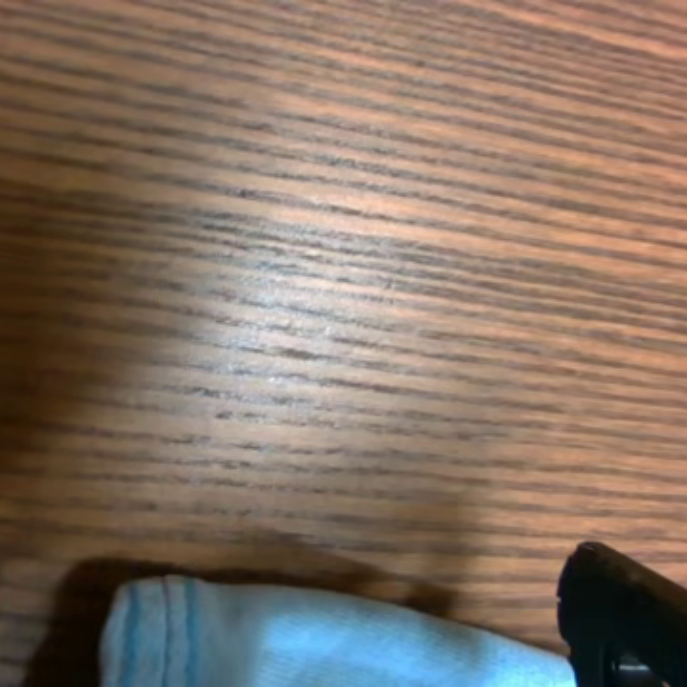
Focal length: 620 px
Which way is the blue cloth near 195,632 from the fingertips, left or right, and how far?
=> left by 12 millimetres
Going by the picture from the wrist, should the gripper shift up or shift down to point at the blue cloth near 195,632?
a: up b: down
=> b
